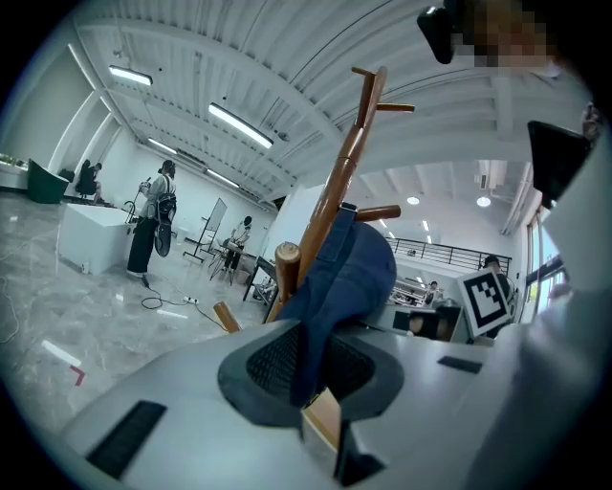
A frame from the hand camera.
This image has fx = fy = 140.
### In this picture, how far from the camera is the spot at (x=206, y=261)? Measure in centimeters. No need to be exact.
Its depth is about 377 centimeters.

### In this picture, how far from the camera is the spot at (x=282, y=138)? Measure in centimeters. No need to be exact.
Its depth is about 179 centimeters.

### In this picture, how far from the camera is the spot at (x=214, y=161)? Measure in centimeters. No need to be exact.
Its depth is about 383 centimeters.

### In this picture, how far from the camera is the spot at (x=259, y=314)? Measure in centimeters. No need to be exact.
Its depth is about 226 centimeters.

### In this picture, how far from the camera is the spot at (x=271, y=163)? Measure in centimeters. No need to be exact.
Its depth is about 319 centimeters.

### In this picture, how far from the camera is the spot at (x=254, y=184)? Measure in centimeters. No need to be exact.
Its depth is about 466 centimeters.

